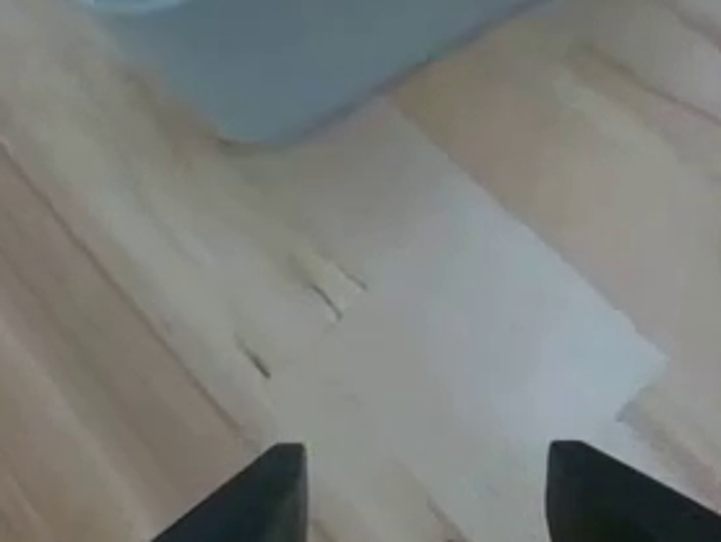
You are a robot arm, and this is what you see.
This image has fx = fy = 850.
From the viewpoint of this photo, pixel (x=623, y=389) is 21.9 cm away.
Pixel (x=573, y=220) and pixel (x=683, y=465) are 7.1 cm apart.
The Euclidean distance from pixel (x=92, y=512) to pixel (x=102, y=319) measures 5.6 cm.
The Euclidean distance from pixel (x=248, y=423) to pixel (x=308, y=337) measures 2.9 cm.
